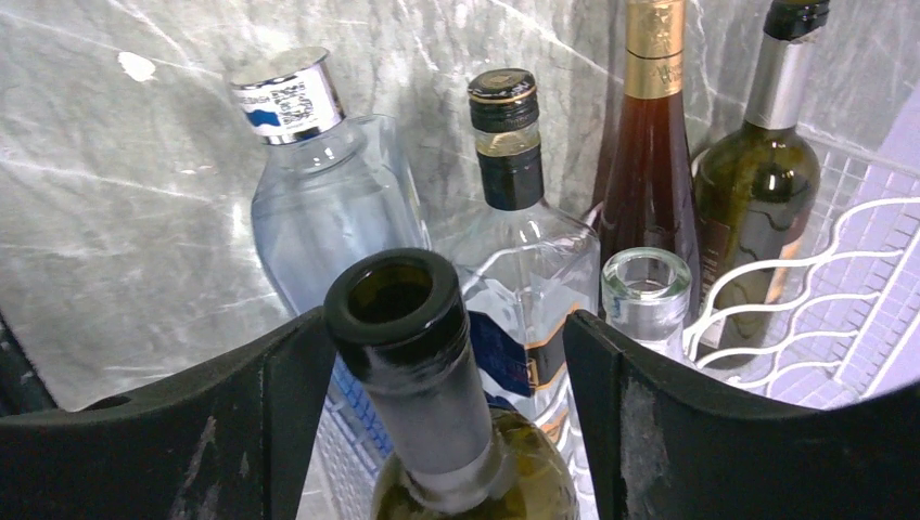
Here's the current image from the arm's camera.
Q: To place the silver cap at (x=293, y=102) at the black cap at (x=511, y=178), which direction across the image would it travel, left or right?
A: right
Q: what move in the camera's directions, left/right, up/down and forward/back, gets the open-mouthed green wine bottle at (x=417, y=378) to where the black cap at (x=511, y=178) is?
A: 2.9 centimetres to the right, then 6.0 centimetres up, then 10.9 centimetres forward
Q: The silver cap at (x=293, y=102) is fixed in place. Closer to the camera or farther from it: which way does the open-mouthed green wine bottle at (x=417, y=378) have to go to reach it?
A: farther
Q: With the silver cap at (x=293, y=102) as the fixed target, is the open-mouthed green wine bottle at (x=417, y=378) moved down or up in the image?
A: up
